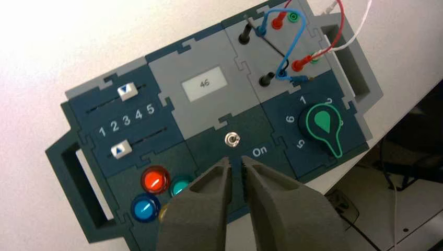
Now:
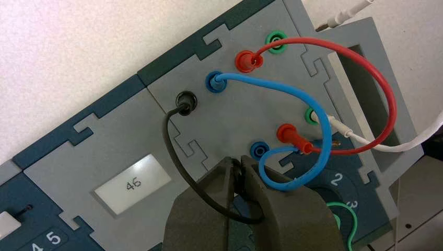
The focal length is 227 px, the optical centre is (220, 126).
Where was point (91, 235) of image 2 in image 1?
[172, 111]
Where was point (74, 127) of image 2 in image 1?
[182, 43]
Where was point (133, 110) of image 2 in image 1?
[215, 39]
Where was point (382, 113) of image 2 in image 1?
[355, 67]
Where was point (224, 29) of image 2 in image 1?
[267, 7]
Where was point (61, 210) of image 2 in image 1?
[160, 91]
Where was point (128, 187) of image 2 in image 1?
[201, 85]
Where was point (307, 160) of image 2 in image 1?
[309, 86]
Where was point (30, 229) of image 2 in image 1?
[140, 99]
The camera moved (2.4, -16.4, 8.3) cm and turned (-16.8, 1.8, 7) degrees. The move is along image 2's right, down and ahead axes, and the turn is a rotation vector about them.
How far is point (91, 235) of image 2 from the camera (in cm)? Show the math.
In image 1: (172, 111)
Lens distortion: small
With the camera's turn undone = (172, 111) rotated by (16.8, -1.8, -7) degrees = (155, 48)
Parallax in y = 48 - 235 = -187 px
Pixels from centre = 48 - 126 = -78 px
Depth = (focal length × move down - pixels from centre × move ahead) / parallax = (227 × (-16.4) - (-78) × 8.3) / (-187) = (-3722.8 - (-647.4)) / (-187) = -3075.4 / (-187) = 16.4 cm
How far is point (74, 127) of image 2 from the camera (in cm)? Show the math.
In image 1: (182, 43)
Lens distortion: small
With the camera's turn undone = (182, 43) rotated by (16.8, -1.8, -7) degrees = (151, -38)
Parallax in y = -38 - 127 = -165 px
Pixels from centre = -38 - 126 = -164 px
Depth = (focal length × move down - pixels from centre × move ahead) / parallax = (227 × (-16.4) - (-164) × 8.3) / (-165) = (-3722.8 - (-1361.2)) / (-165) = -2361.6 / (-165) = 14.3 cm
